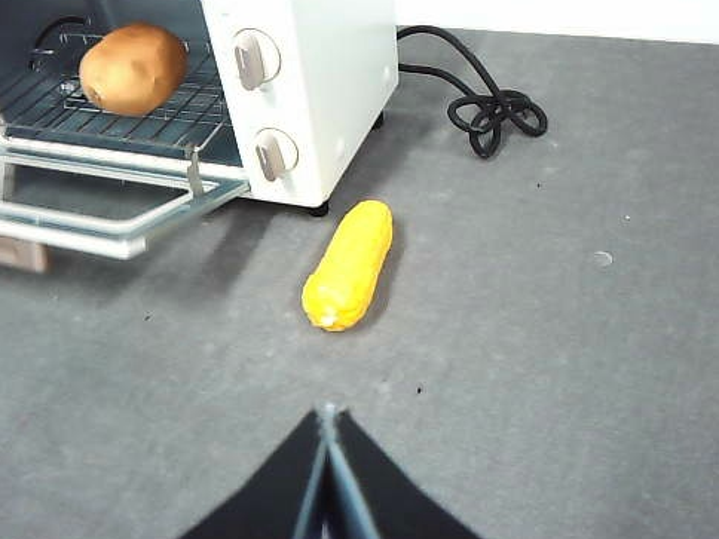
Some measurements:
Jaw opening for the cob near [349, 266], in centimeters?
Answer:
4.3
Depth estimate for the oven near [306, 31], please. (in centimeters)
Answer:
45.0
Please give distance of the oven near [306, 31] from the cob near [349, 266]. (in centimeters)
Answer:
16.0
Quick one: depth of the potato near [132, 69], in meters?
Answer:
0.500
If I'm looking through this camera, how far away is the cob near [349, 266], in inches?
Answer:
18.3
